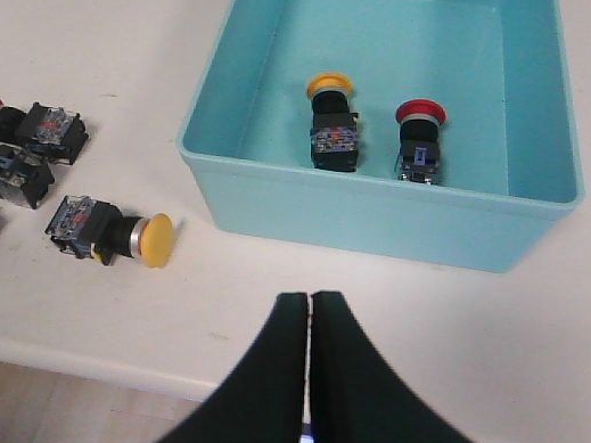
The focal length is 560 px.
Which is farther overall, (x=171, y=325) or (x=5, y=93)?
(x=5, y=93)

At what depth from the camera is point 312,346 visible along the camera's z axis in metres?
0.10

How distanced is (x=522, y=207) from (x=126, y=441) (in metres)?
0.97

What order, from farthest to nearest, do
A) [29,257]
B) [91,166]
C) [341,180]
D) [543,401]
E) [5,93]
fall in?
[5,93]
[91,166]
[29,257]
[543,401]
[341,180]

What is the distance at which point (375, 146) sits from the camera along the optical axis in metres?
0.46

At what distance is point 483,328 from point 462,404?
0.177 feet

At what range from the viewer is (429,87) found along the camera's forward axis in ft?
1.60

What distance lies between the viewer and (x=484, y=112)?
472mm

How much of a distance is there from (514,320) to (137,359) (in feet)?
0.83

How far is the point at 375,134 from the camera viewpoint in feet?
1.52

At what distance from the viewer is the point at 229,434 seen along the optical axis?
6.7 cm

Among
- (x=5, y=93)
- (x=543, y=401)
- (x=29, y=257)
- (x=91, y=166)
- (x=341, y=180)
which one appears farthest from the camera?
(x=5, y=93)

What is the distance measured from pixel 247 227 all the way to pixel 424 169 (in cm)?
13.5

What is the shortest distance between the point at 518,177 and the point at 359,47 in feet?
0.65

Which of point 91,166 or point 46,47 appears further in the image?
point 46,47

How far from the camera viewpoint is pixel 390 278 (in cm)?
40.2

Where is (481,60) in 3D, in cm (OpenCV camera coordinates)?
(16.9, -14.6, 50.3)

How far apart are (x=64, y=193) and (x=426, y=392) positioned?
304 mm

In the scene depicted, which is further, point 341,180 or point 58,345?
point 58,345

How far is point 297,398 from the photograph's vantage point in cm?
7.8

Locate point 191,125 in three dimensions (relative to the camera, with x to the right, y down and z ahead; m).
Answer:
(-0.064, -0.059, 0.348)

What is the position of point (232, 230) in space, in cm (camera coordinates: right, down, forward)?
(-4.7, 0.7, 41.8)

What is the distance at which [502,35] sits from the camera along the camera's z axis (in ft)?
1.69
